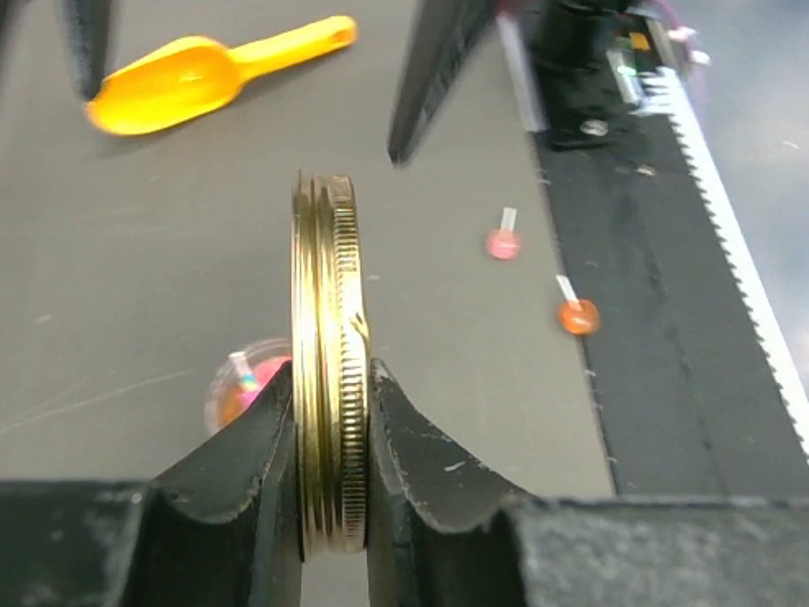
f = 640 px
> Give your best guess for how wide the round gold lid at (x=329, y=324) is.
My estimate is 0.012 meters.
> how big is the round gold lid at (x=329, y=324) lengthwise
I'd put the round gold lid at (x=329, y=324) at 0.069 meters.
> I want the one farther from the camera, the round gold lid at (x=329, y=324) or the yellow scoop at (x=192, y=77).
The yellow scoop is farther.
